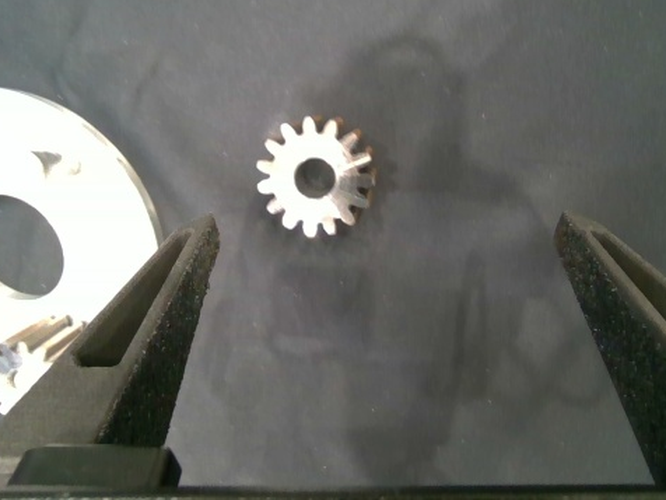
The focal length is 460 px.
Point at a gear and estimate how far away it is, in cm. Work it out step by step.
Position in the image: (318, 182)
Edges: (267, 177), (374, 177)
Span in the image = 374 − 267 = 107 px
Physical span ≈ 4.0 cm
Depth = focal length × physical span / span in the image = 460 × 4.0 / 107 = 17.2 cm
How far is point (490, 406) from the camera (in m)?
0.212
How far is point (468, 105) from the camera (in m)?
0.172
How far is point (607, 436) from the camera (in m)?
0.211
